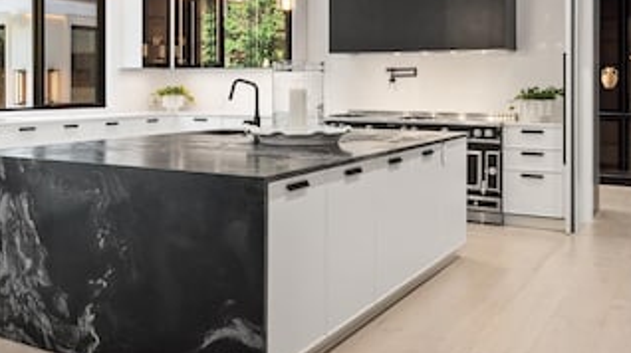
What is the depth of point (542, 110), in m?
5.945
